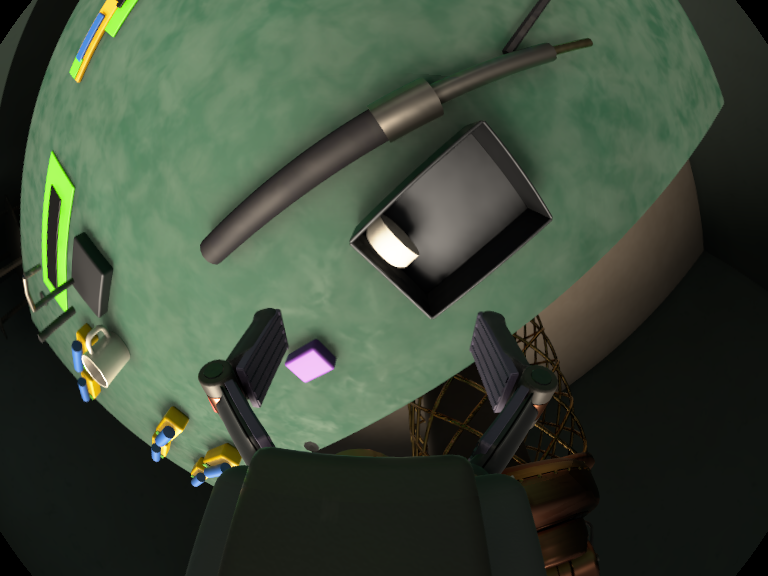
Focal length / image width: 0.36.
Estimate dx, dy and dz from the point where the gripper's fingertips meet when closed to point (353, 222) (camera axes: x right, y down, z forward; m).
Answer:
(-0.026, -0.083, 0.119)

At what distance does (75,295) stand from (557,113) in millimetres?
839

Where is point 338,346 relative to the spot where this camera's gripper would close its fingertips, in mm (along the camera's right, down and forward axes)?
(-52, 50, 188)

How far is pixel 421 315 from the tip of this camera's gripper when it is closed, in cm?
17.2

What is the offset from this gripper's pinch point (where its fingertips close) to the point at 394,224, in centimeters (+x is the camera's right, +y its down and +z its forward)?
(1.2, -7.8, 10.6)

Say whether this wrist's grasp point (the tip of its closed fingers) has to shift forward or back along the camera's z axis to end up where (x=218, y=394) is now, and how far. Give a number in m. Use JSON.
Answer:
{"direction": "back", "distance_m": 0.052}

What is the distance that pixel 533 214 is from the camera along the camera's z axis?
8.72 inches

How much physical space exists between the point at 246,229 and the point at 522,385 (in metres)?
0.242

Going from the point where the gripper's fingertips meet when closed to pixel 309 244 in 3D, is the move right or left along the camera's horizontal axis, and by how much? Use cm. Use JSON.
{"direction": "left", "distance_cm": 7.2}

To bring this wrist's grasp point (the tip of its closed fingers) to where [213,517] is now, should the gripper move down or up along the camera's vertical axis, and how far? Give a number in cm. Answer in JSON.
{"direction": "down", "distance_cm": 2.4}

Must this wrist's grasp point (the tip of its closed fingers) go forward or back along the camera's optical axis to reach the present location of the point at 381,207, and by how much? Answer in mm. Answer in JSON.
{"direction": "forward", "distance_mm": 71}

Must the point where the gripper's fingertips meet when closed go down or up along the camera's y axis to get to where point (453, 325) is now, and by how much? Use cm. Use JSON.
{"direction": "down", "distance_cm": 2.2}

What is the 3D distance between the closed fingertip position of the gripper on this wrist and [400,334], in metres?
0.182

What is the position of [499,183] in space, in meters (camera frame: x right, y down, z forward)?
(0.108, -0.098, 0.228)

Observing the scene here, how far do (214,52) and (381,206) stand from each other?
0.812 ft

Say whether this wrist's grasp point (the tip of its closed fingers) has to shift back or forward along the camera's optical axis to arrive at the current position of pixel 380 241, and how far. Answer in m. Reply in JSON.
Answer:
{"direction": "forward", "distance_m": 0.076}

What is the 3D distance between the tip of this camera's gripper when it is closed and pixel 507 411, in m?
0.075

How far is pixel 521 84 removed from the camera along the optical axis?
7.27 inches

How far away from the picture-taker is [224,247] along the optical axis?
234 millimetres

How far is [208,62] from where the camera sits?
0.170 metres
